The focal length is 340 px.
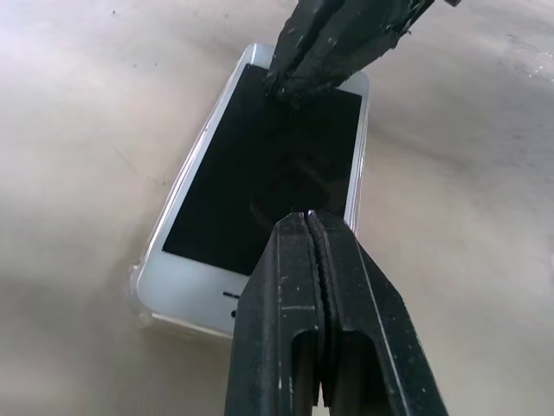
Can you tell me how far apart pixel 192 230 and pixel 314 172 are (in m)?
0.05

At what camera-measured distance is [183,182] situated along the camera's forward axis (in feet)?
0.39

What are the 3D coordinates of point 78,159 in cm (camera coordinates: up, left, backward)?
(1.8, 7.1, -11.9)

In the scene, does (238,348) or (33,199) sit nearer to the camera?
(238,348)

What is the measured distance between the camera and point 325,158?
4.95 inches

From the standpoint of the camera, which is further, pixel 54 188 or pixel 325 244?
pixel 54 188

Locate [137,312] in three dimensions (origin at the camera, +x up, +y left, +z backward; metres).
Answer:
(-0.028, 0.039, -0.093)

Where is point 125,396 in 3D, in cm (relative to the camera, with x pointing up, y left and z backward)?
(-4.7, 3.8, -8.4)

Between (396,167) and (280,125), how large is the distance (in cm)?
5.2

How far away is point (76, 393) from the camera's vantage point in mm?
84

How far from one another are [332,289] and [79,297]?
0.247ft

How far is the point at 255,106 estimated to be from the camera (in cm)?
13.5

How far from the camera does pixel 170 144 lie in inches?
5.02

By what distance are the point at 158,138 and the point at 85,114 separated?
31mm

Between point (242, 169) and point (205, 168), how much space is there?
13 mm

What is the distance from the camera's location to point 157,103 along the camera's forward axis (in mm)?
139

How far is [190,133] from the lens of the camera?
132 mm

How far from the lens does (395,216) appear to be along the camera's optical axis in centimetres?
12.9

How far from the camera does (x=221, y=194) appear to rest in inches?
4.59

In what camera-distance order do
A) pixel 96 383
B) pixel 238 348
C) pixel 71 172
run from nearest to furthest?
pixel 238 348, pixel 96 383, pixel 71 172

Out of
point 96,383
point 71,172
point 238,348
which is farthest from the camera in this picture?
point 71,172

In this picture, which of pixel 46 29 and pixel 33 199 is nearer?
pixel 33 199

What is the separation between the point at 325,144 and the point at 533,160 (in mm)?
113
